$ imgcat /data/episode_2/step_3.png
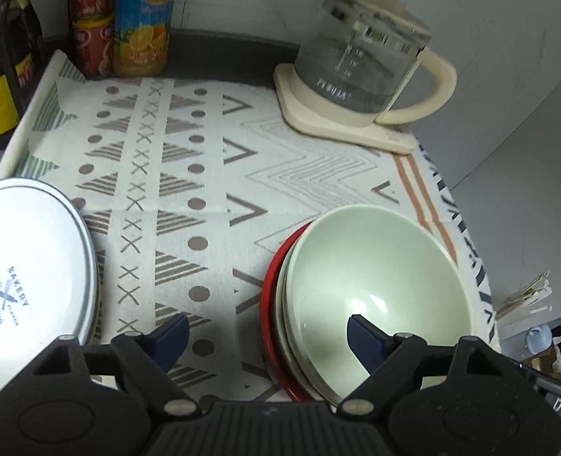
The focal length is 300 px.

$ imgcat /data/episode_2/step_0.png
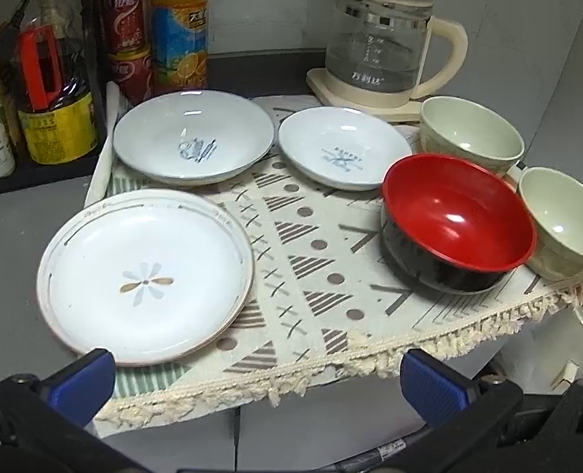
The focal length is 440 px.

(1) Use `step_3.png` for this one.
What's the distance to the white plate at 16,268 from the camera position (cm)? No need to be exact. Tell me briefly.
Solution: Somewhere near 19cm.
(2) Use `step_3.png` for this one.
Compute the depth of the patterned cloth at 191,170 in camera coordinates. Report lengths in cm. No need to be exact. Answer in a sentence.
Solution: It's roughly 31cm from the lens.
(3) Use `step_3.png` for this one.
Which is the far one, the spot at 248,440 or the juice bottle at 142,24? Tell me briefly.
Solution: The juice bottle at 142,24.
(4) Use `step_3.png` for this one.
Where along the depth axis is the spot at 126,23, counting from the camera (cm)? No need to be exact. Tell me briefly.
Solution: Roughly 28cm from the viewpoint.
